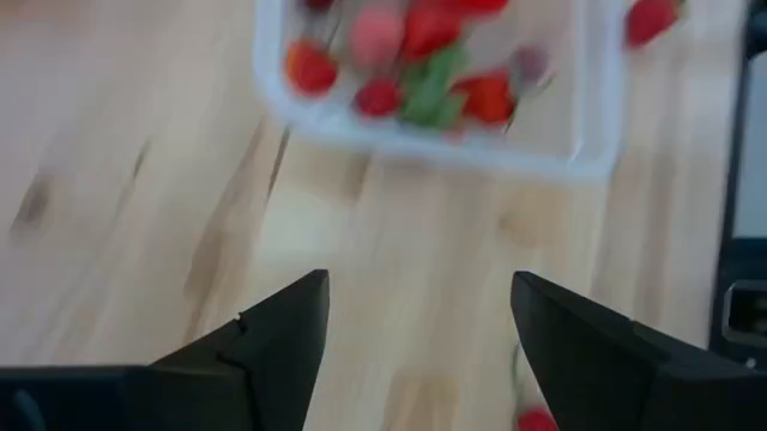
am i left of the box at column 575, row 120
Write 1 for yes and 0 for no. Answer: 1
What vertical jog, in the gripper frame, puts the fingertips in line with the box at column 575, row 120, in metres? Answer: 0.03 up
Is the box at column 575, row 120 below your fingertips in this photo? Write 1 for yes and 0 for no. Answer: 0
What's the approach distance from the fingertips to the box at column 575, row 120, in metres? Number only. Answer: 0.18
